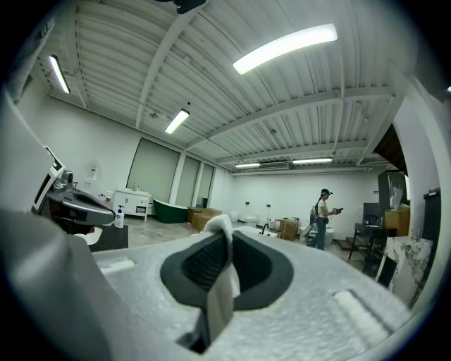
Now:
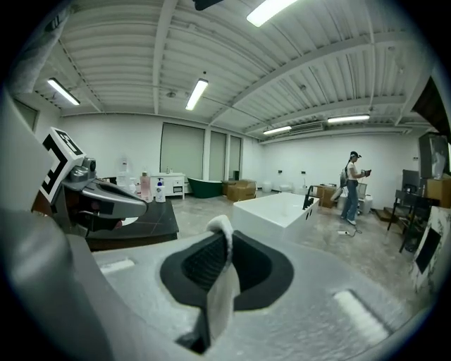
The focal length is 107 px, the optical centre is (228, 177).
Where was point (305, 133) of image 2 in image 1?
[273, 170]
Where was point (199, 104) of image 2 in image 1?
[178, 130]
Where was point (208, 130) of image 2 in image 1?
[183, 154]
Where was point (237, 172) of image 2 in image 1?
[206, 199]
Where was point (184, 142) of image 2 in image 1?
[158, 161]
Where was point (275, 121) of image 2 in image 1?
[247, 157]
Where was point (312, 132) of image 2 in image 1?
[279, 170]
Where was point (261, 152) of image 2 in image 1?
[232, 183]
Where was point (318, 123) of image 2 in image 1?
[284, 163]
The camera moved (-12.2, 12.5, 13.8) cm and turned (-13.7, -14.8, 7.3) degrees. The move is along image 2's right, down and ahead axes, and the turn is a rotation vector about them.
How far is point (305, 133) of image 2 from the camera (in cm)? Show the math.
Same point in image 1: (273, 170)
Lens distortion: too large to triangulate
Estimated depth ≈ 351.2 cm
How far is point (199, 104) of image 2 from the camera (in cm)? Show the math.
Same point in image 1: (178, 130)
Lens distortion: too large to triangulate
Estimated depth ≈ 280.8 cm
